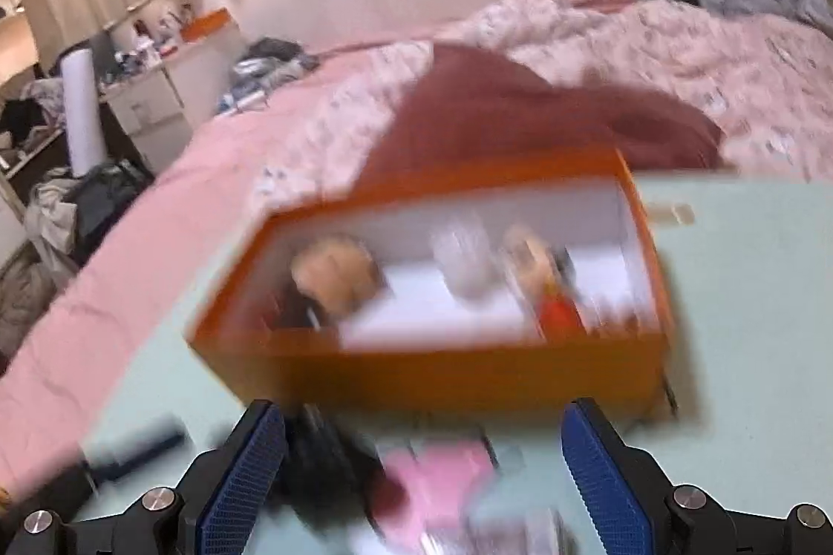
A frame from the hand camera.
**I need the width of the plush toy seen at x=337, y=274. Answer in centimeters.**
Roughly 5.1cm.

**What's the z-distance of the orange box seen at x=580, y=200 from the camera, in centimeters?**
Roughly 25.9cm.

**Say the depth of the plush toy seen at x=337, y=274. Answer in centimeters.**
Roughly 28.6cm.

